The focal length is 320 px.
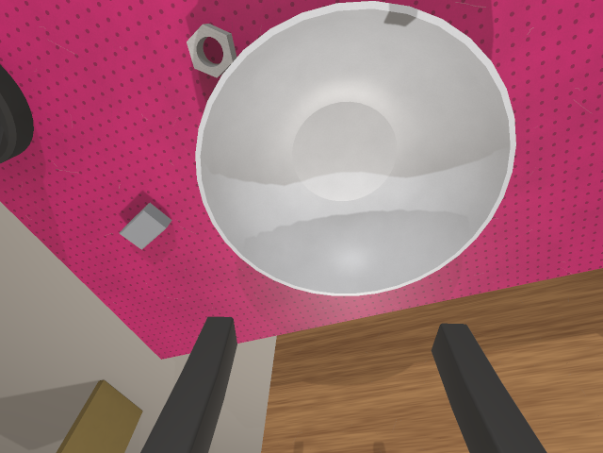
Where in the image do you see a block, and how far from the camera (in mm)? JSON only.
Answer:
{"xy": [145, 226], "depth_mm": 277}

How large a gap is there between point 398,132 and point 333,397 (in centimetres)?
56.5

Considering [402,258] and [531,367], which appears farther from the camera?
[531,367]

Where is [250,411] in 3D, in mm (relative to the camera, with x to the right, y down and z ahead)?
(-309, 1108, 1932)

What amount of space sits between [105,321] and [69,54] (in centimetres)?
161.5

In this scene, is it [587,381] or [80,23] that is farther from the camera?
[587,381]

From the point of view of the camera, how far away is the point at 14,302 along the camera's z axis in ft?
4.844

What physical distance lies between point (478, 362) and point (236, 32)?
0.720 feet

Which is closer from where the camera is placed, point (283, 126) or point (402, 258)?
point (283, 126)

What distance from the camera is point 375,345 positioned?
0.684 metres

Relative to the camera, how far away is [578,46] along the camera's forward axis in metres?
0.200

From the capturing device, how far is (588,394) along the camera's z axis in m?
0.487

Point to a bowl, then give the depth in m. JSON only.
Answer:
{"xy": [355, 148], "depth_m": 0.240}

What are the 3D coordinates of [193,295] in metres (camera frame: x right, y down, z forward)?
(-0.116, 0.074, 0.344)

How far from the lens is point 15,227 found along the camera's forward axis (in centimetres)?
122.9

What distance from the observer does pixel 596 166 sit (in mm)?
242

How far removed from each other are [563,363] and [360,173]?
54.9cm

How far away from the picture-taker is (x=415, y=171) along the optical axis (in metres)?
0.243

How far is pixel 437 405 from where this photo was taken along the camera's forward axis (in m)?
0.551

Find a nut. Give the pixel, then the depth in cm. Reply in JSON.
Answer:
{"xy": [199, 49], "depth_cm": 20.4}
